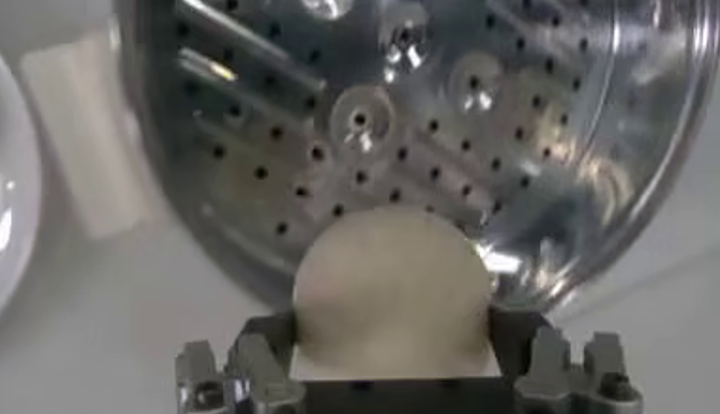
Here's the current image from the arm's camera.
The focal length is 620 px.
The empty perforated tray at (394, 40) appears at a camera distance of 14in.
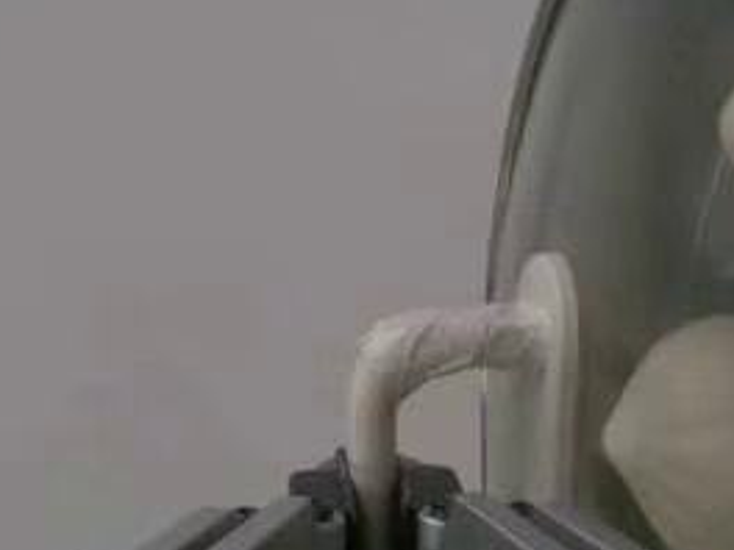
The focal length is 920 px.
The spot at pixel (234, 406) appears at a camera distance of 18in.
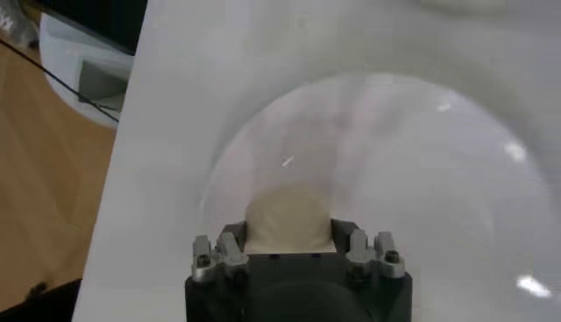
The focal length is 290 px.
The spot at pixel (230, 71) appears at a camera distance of 11in.
